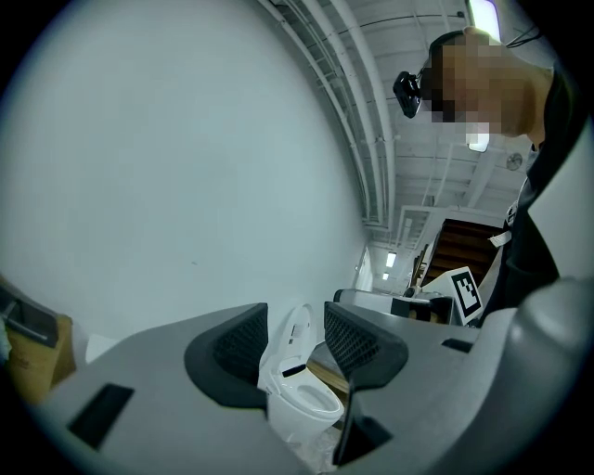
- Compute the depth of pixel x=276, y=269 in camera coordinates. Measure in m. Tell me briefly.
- Roughly 0.875 meters from the viewpoint.
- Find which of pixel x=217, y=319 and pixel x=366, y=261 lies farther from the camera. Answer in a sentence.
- Pixel x=366, y=261 sits farther back.
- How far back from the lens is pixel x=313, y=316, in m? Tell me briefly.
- 1.195 meters from the camera.
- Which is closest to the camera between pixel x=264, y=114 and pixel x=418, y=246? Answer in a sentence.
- The nearer one is pixel x=264, y=114.
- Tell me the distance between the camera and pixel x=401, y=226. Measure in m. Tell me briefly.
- About 2.436 meters.
